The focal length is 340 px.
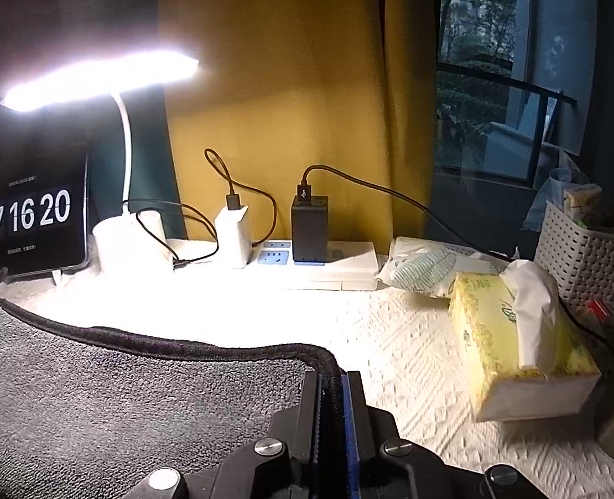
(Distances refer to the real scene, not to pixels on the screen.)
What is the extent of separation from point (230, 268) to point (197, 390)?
24.4 cm

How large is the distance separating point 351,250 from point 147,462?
0.334 meters

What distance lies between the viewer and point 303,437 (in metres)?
0.079

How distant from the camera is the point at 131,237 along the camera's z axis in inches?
14.57

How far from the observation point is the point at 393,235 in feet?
1.366

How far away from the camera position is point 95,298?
35.6cm

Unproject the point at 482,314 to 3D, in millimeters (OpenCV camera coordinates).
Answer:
(125, 44, 218)

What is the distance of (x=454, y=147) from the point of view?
91.50 inches

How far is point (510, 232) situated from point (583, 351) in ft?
0.843

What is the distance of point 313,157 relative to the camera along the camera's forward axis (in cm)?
36.7

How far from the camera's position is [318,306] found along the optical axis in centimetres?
34.9

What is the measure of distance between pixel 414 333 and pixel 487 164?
241.2cm

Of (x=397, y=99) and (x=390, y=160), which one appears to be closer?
(x=397, y=99)

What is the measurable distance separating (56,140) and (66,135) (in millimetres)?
23

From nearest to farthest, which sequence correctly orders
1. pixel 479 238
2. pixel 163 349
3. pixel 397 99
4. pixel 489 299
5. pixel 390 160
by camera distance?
pixel 163 349 < pixel 489 299 < pixel 397 99 < pixel 390 160 < pixel 479 238

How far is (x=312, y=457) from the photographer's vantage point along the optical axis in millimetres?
72

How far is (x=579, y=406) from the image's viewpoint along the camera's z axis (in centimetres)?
17.0

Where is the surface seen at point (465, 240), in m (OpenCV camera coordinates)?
(0.197, -0.014, 0.393)

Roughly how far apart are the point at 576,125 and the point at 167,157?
2225mm

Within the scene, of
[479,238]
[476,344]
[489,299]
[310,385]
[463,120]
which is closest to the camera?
[310,385]

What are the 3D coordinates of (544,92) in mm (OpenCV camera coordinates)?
(1404, -1022, 1547)

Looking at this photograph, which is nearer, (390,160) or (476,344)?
(476,344)

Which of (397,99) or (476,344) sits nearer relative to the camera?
(476,344)
